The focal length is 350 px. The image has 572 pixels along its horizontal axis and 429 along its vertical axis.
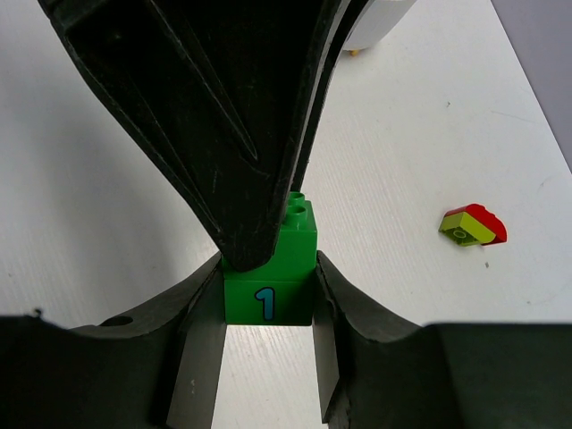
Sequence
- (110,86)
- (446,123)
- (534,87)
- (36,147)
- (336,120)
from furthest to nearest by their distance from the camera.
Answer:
(534,87) > (446,123) > (336,120) > (36,147) > (110,86)

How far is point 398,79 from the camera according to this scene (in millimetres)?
428

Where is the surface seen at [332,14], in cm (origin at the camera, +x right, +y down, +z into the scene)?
(1.0, -4.6, 7.8)

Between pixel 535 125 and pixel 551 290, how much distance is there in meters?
0.231

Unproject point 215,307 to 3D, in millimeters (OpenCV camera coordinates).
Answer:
(-23, 29, 114)

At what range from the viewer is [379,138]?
400mm

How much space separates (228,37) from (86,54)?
3.3cm

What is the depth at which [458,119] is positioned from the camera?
0.447 metres

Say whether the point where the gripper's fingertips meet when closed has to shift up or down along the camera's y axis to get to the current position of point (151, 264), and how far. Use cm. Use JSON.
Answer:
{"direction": "down", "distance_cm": 2.1}

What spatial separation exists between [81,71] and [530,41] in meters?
0.612

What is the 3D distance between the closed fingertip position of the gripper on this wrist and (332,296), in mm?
57

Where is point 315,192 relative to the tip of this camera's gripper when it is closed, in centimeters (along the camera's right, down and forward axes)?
(3.6, -4.4, 21.0)

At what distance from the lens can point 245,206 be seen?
0.102 meters

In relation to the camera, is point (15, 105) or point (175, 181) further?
point (15, 105)

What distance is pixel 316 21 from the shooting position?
0.079 meters

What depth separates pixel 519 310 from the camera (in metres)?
0.412

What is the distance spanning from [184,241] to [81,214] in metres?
0.085

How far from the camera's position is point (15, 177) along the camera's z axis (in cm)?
27.7

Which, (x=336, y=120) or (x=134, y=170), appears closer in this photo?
(x=134, y=170)

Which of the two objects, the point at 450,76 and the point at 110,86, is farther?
the point at 450,76

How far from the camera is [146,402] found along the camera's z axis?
0.064 m

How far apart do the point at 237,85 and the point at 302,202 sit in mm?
56

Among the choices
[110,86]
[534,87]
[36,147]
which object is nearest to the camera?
[110,86]

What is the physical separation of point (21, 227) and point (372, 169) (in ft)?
1.083

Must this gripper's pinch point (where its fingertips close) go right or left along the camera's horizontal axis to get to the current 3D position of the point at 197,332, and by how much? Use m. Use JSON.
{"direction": "left", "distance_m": 0.017}

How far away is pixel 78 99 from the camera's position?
12.02 inches

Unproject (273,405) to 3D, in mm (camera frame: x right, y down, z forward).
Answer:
(-11, 161, 302)
